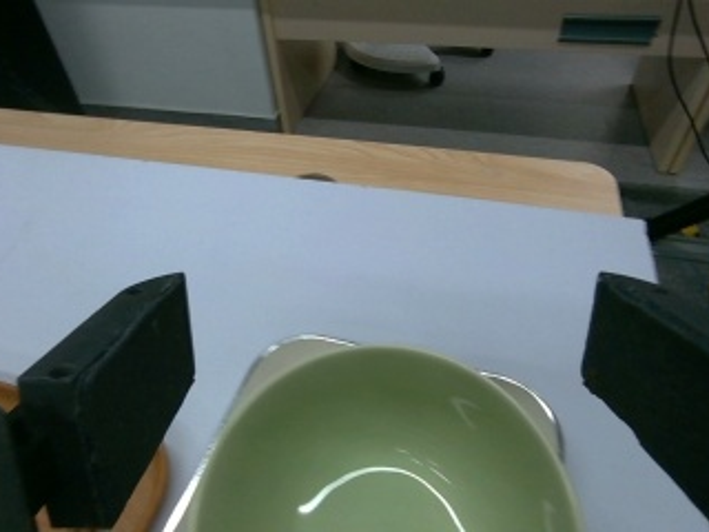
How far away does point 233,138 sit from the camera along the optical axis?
47.6cm

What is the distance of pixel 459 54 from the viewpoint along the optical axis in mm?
1965

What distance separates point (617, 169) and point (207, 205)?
1347 mm

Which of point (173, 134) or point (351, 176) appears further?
point (173, 134)

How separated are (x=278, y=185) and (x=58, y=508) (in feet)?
1.098

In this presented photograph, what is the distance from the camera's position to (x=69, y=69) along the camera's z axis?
5.177 ft

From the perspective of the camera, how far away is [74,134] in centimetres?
50.0

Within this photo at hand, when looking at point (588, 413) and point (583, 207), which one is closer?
point (588, 413)

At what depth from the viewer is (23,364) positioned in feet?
0.896

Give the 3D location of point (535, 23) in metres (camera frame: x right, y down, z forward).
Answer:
(0.435, -0.586, 1.163)

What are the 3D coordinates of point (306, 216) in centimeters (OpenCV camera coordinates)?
(-3.5, -3.7, 35.5)

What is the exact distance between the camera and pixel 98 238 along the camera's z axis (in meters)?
0.350

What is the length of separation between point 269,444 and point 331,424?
28 millimetres

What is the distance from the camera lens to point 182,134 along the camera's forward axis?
0.486 metres

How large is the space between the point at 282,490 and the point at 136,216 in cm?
25.8

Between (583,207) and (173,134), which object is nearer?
(583,207)

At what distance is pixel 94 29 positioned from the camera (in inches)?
57.08

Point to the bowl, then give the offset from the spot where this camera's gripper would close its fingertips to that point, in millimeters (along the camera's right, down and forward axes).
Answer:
(388, 444), offset (8, 68, 93)
